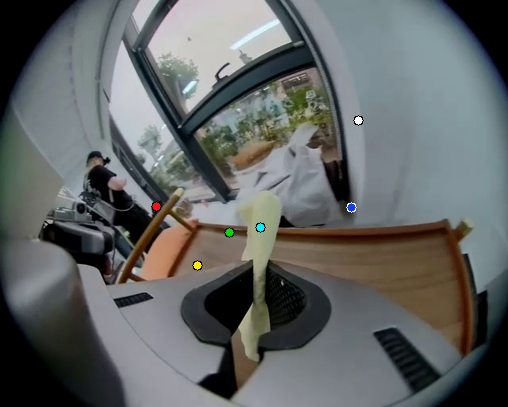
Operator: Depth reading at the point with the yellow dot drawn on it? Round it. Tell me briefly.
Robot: Roughly 28 centimeters from the viewpoint.
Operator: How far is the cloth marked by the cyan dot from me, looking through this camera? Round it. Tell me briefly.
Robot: It's roughly 10 centimeters from the lens.
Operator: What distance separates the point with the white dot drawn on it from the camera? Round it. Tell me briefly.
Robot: The point with the white dot drawn on it sits about 19 centimeters away.
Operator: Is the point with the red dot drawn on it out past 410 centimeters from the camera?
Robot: no
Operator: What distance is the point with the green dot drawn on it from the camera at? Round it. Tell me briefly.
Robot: The depth is 31 centimeters.
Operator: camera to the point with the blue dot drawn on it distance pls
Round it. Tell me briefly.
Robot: Roughly 43 centimeters.
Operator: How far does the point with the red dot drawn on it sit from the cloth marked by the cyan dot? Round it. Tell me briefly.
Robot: 265 centimeters or so.
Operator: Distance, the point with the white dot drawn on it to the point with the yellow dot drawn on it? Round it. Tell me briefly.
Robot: Just about 53 centimeters.
